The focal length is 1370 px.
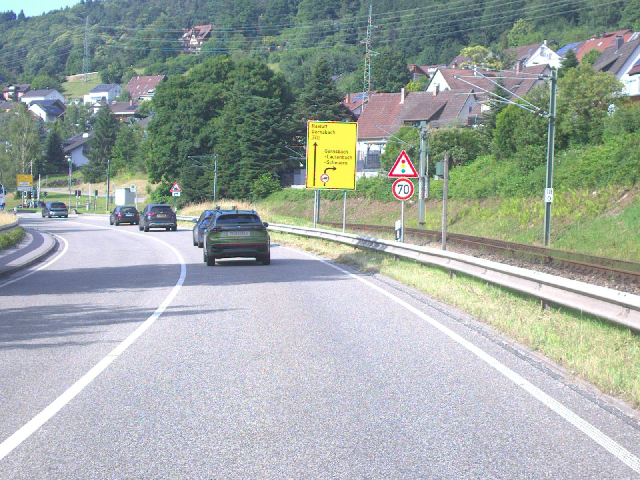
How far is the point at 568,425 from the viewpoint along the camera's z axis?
9.27 metres

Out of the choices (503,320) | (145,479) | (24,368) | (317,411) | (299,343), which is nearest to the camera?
(145,479)

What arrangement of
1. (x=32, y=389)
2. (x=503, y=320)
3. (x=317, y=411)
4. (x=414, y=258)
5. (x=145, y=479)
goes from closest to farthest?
(x=145, y=479)
(x=317, y=411)
(x=32, y=389)
(x=503, y=320)
(x=414, y=258)

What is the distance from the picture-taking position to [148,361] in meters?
13.1

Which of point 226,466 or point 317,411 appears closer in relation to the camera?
point 226,466

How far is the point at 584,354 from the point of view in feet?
41.2

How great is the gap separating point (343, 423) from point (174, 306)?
11124mm

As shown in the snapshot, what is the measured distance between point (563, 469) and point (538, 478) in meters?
0.38

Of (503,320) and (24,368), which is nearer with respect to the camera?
(24,368)

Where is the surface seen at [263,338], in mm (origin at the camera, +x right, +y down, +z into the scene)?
(-634, 1088, 15260)

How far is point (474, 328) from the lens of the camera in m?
16.1

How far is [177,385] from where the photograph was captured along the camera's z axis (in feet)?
37.0

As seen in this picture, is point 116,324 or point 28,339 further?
point 116,324

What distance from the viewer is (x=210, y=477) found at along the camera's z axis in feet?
24.8

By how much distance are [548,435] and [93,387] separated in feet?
13.4

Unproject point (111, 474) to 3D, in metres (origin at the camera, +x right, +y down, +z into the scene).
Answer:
(-1.16, 1.29, 7.61)

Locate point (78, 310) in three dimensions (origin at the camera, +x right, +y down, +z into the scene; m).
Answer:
(-3.47, 1.00, 19.65)

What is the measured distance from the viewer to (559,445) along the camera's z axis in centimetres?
850

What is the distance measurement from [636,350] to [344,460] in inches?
178

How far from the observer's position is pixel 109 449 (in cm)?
842

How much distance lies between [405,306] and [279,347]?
544 cm

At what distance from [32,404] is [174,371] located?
2198 mm

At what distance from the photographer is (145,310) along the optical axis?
1936 centimetres
